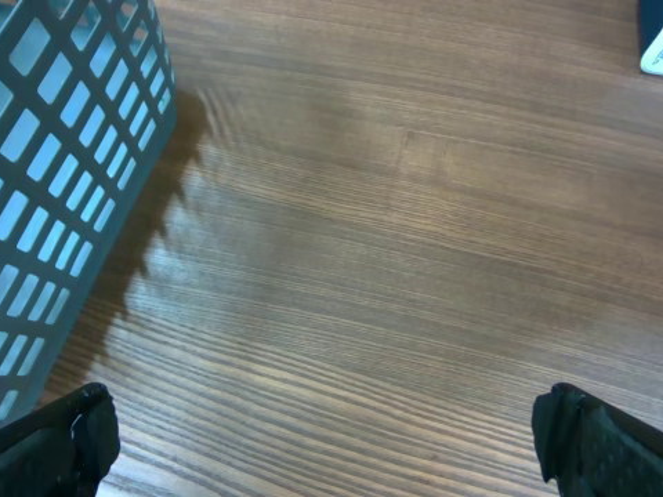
I need the actual distance from the spot at (64, 392) to the spot at (235, 267), not the on-screen one. In centimetres, please. A rough figure will do.

about 16 cm

does the spot at (235, 267) exceed 80 cm in distance from the camera
Answer yes or no.

no

What's the distance between the spot at (235, 203) and the spot at (162, 180) in centimetres? A rough figure will do.

about 7 cm

What's the distance from my viewpoint to the spot at (64, 392) in centimetres? A rough figure will do.

about 34 cm

Depth estimate for the spot at (381, 343), please. In centimetres, please. A rough figure will do.

about 35 cm

How far is the spot at (554, 174) from the spot at (500, 286) in centimetres? A rough figure will do.

about 12 cm

Estimate how far from the lens the spot at (500, 286) is. In centimetres, please. A rough figure will do.

about 37 cm

i need the depth for the spot at (162, 180)
In centimetres, please. A rough figure will do.

about 40 cm

